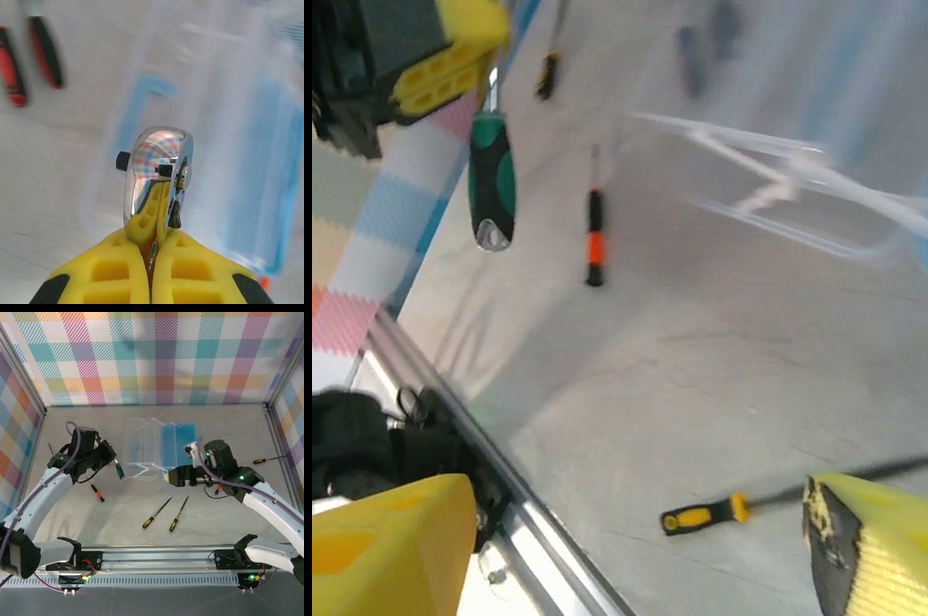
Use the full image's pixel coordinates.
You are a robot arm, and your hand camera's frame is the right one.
1. How should I move — left/right, up/down — so the gripper aims at the yellow-handled screwdriver seen at (x=706, y=518)? (in centimetres)
4.5 centimetres right, 17.9 centimetres down
2. Move the jaws to point at the handle seen at (x=492, y=180): how far each way? (in centimetres)
6.7 centimetres left, 2.2 centimetres up
3. how far till the fingertips are even with the yellow-handled screwdriver seen at (x=706, y=518)
(in centimetres)
15.3 centimetres
4. how far do the fingers have to go forward to get to the handle seen at (x=492, y=180)
(in centimetres)
17.2 centimetres
